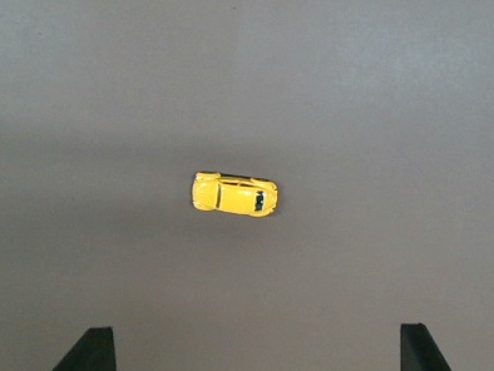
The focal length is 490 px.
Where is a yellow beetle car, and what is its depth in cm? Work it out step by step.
Position in the image: (236, 194)
Edges: (192, 189), (277, 199)
Span in pixels = sqrt((277 - 192)^2 + (199 - 189)^2) = 86 px
Physical span ≈ 10.3 cm
Distance = focal length * physical span / span in pixels = 490 * 10.3 / 86 = 58.7 cm
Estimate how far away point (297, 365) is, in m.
0.647
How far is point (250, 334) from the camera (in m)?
0.645
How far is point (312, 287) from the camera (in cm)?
63.3
